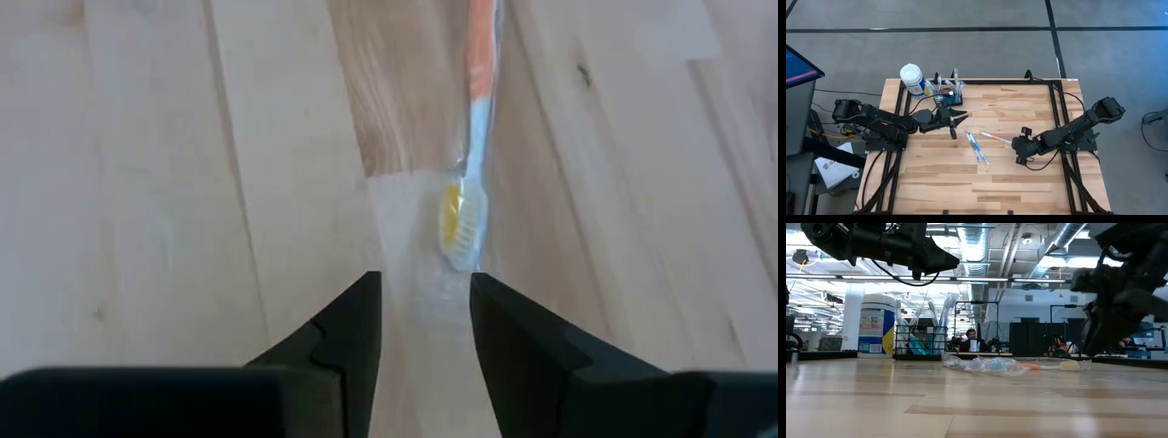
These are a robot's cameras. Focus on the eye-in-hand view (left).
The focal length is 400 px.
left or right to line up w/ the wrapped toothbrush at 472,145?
right
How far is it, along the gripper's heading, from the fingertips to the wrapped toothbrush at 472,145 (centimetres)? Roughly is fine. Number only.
6
